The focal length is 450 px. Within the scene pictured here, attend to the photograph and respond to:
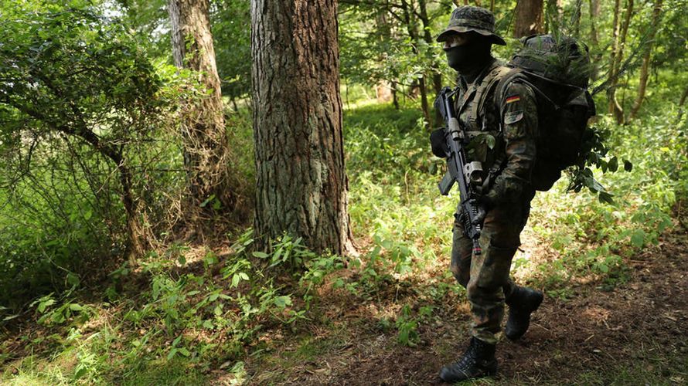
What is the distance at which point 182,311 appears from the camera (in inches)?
163

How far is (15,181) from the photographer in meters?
4.29

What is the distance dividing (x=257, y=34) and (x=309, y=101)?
814mm

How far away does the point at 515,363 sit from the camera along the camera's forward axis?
10.7 ft

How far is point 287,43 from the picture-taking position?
419cm

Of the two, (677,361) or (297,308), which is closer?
(677,361)

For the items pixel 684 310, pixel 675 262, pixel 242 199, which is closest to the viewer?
pixel 684 310

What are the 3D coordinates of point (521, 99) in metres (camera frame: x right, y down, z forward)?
(1.08, -0.57, 2.72)

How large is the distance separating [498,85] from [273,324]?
268 cm

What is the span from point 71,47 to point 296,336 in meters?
3.43

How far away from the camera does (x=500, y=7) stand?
968cm

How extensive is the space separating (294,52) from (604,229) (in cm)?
381

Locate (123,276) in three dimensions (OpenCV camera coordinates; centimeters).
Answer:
(-250, 95, 504)

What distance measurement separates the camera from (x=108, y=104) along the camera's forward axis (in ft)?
14.8

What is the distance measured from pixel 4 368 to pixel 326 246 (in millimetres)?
3036

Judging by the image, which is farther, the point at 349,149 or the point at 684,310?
the point at 349,149

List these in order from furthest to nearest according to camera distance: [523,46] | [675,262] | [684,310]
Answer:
[675,262] > [684,310] > [523,46]

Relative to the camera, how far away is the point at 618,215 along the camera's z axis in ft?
16.5

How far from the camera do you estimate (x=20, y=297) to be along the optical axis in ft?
15.5

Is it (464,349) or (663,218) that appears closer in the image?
(464,349)

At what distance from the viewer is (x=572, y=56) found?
109 inches

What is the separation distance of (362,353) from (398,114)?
8528 millimetres

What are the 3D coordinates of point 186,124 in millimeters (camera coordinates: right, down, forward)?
(-1921, -835, 5434)
